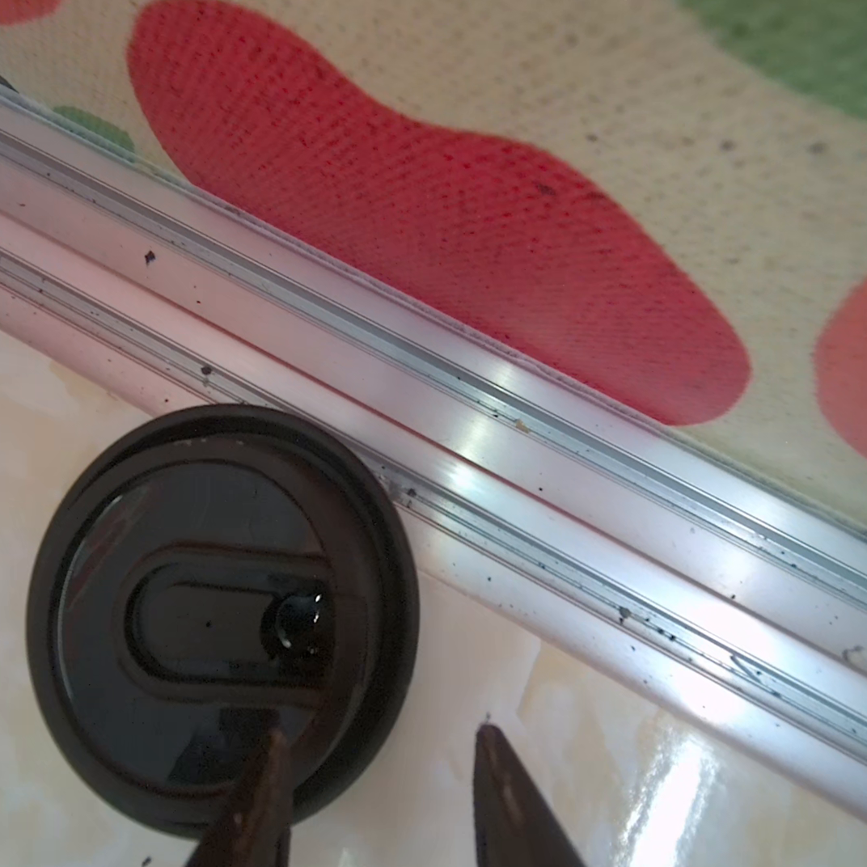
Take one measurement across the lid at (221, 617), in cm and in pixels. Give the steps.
Actual span ≈ 8.7 cm
Edge pixels: (29, 649), (416, 585)
Span in the image = sqrt((416 - 29)^2 + (649 - 585)^2) = 392 px
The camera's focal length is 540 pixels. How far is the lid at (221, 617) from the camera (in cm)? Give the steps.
Distance = focal length * actual span / span in the image = 540 * 8.7 / 392 = 12.0 cm
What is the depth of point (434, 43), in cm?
8.7
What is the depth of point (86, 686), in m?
0.12
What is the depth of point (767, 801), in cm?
12.1
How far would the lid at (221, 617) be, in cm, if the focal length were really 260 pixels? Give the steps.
Distance = focal length * actual span / span in the image = 260 * 8.7 / 392 = 5.8 cm
